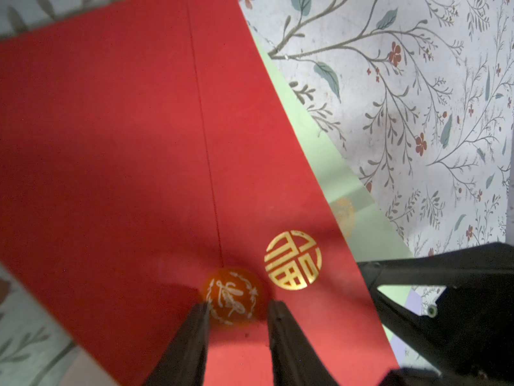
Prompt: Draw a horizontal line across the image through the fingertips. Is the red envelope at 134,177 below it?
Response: no

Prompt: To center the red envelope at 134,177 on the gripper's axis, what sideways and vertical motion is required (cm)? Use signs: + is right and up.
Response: -3.9, 5.7

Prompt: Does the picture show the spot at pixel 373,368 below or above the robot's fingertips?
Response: below

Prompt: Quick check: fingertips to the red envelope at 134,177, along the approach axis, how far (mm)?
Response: 8

